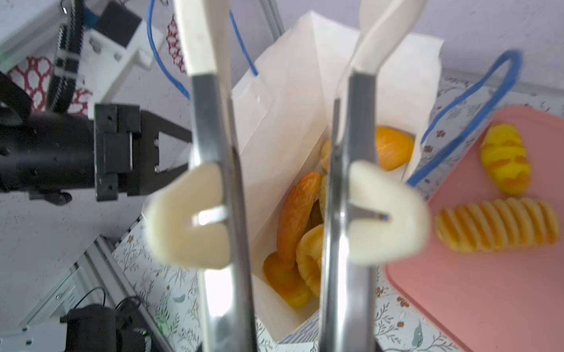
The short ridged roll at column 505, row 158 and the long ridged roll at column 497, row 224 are 10.7 centimetres apart.
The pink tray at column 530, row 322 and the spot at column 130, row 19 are 52.5 centimetres apart.
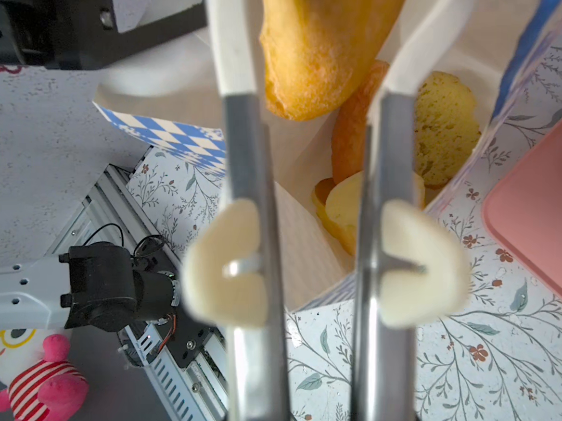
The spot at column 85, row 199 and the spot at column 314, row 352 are 55.4 centimetres apart.
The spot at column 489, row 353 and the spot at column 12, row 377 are 62.7 centimetres apart.
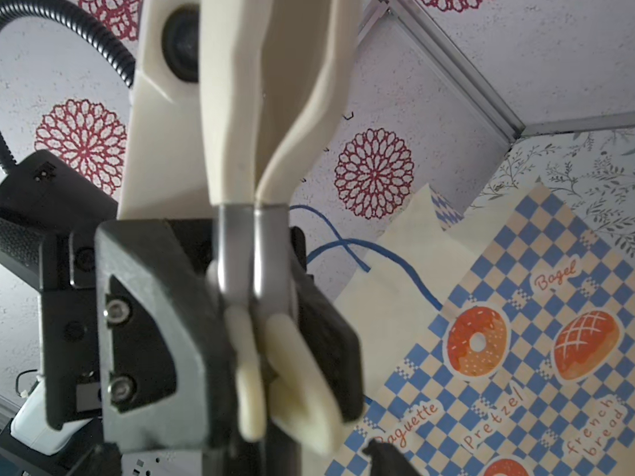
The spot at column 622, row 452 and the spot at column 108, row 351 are 37.1 centimetres apart.
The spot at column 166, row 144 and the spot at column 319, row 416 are 9.3 centimetres apart.
